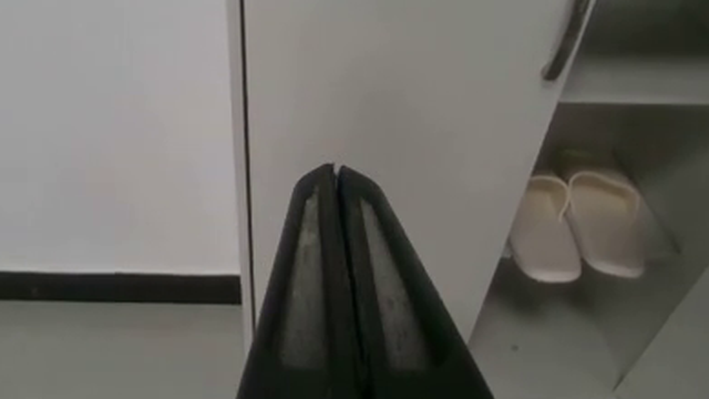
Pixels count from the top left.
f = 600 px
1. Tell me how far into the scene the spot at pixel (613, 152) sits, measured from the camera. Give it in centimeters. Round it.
85 centimeters.
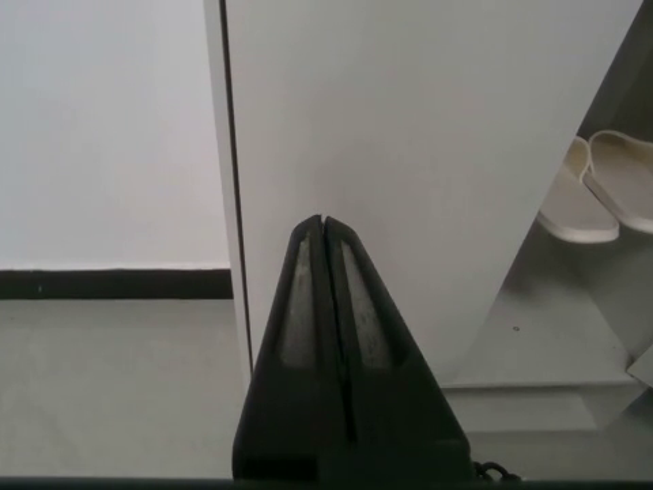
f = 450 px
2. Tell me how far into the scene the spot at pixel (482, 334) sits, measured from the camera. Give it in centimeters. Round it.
60 centimeters.
